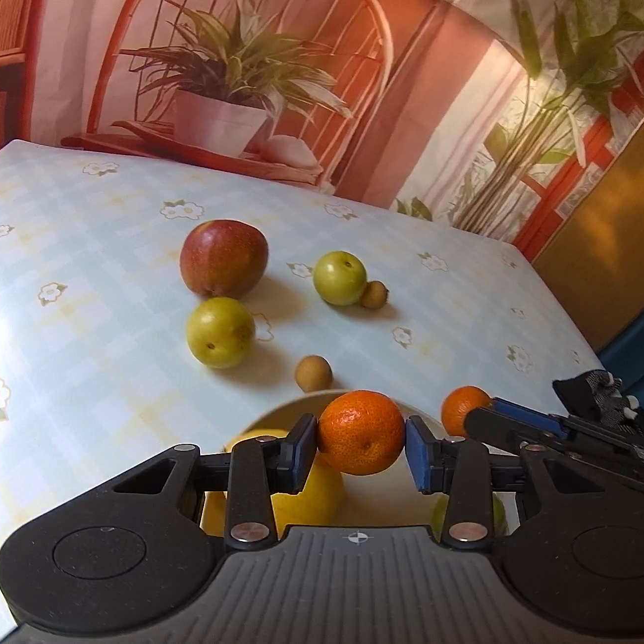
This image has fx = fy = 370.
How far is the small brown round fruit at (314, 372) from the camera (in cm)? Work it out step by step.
Real size ~ 2.6 cm
Opposite edges: (294, 377), (331, 369)
Apparent size = sqrt((331 - 294)**2 + (377 - 369)**2) = 38 px
Distance = focal length * real size / apparent size = 370 * 2.6 / 38 = 25.3 cm
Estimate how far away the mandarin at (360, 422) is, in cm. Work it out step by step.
Real size ~ 3.4 cm
Opposite edges: (360, 390), (360, 475)
Apparent size = 475 - 390 = 85 px
Distance = focal length * real size / apparent size = 370 * 3.4 / 85 = 14.8 cm
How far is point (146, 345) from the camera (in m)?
0.23
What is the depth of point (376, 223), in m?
0.48
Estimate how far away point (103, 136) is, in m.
0.41
